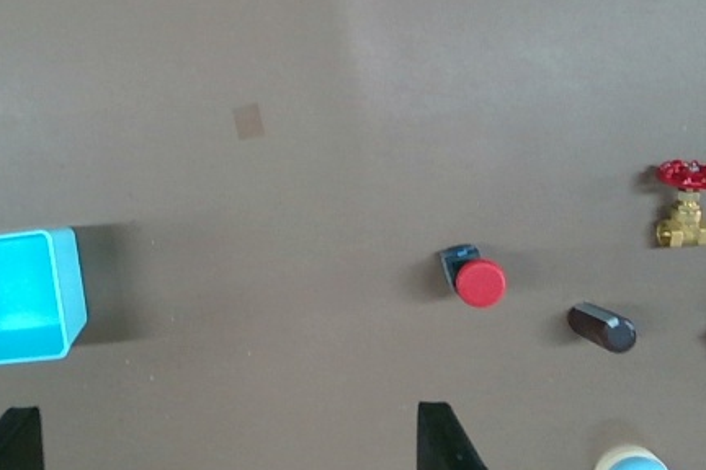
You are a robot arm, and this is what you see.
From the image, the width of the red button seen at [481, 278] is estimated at 3.8 centimeters.
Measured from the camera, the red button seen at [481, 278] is 49.4 centimeters away.
